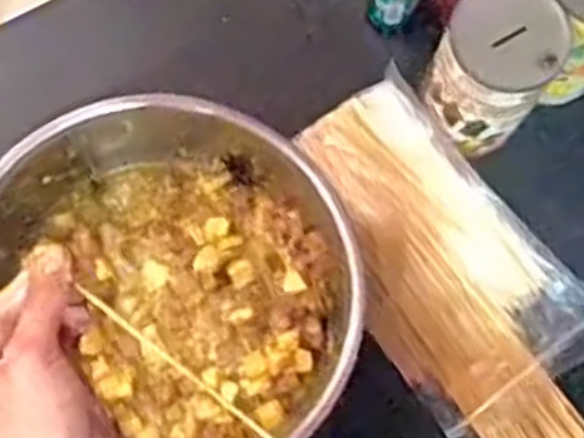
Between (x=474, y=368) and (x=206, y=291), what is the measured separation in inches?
8.31

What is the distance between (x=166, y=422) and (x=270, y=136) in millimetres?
219

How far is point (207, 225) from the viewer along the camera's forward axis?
2.418ft

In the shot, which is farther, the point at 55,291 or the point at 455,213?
the point at 455,213

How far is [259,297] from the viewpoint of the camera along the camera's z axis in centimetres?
73.1

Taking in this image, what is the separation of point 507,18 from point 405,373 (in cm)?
27.2

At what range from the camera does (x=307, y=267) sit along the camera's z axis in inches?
28.80

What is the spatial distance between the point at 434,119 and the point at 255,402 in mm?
266

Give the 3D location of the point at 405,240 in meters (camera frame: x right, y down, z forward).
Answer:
(0.089, 0.017, 0.761)

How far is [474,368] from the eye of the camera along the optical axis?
740mm

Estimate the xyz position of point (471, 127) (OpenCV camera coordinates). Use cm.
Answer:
(13.5, -6.9, 73.8)

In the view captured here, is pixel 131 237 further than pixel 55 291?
Yes

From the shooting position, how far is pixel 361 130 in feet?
2.58

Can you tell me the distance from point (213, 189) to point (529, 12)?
0.27 meters

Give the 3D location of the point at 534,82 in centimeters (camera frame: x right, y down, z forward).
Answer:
(16.4, -9.3, 66.9)

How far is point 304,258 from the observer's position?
734 millimetres

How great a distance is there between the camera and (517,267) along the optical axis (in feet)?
2.49

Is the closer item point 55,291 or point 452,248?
point 55,291

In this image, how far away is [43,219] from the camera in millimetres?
743

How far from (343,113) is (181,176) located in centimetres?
14.3

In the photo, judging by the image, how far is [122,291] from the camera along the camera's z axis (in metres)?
0.73
